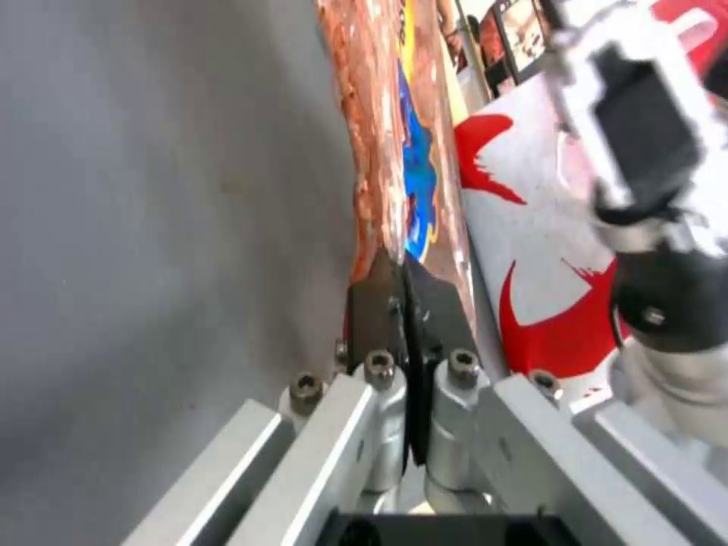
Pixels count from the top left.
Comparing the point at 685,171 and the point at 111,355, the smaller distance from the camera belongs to the point at 111,355.
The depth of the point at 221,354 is 119 mm.
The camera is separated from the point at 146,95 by 126 mm.
